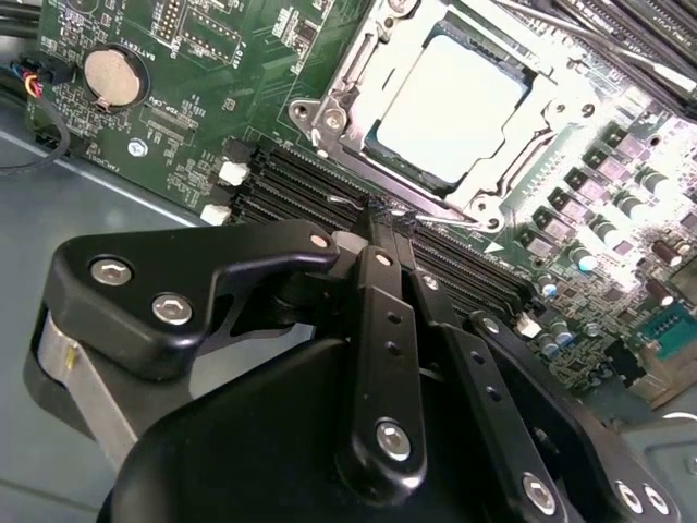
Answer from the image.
Q1. Depth estimate for the cpu cover at column 351, row 82, please. Measure in metres. A rough figure will do. Just the number.
A1. 0.15

Q2. Quick one: the surface at column 41, row 253 nearer the lens than the surface at column 653, row 160?
A2. Yes.

Q3. please estimate depth for the surface at column 463, row 67
Measure in metres. A rough figure will do. Just the number.
A3. 0.15

Q4. Depth to the surface at column 472, row 157, please. Measure in metres. A rough figure will do. Just the number.
A4. 0.17

Q5. Report the depth value at the surface at column 221, row 219. Measure in metres. A rough figure will do. Just the number.
A5. 0.17

Q6. If you measured from the camera, would the surface at column 524, row 207 or the surface at column 316, row 343 be closer?
A6. surface at column 316, row 343

Q7. need distance the surface at column 221, row 219 to the cpu cover at column 351, row 82
Measure in metres. A rough figure will do. Just the number.
A7. 0.07

